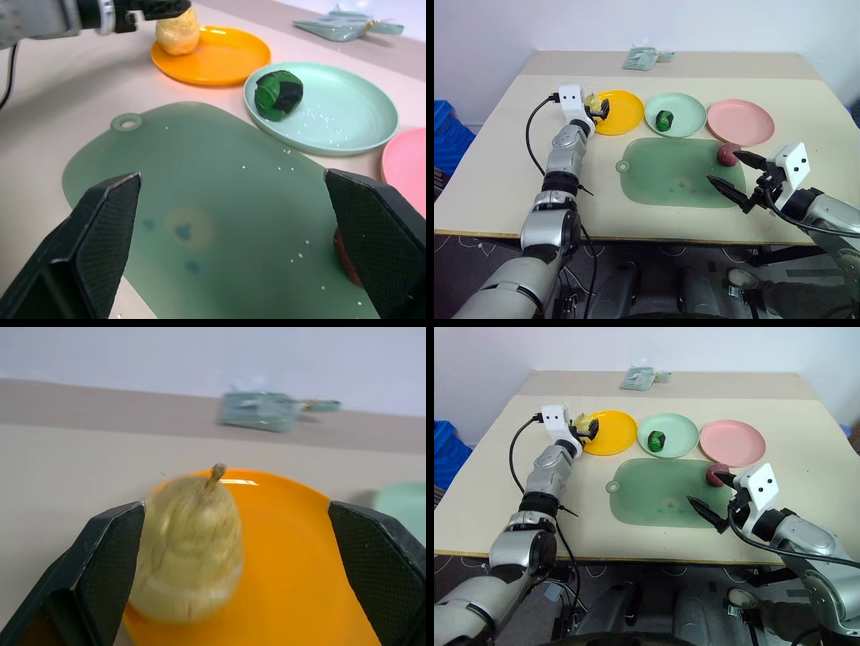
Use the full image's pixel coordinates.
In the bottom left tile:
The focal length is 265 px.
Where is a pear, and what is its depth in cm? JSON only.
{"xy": [190, 546], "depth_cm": 12.1}
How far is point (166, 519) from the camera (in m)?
0.122
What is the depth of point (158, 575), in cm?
12.5
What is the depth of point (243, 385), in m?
0.522
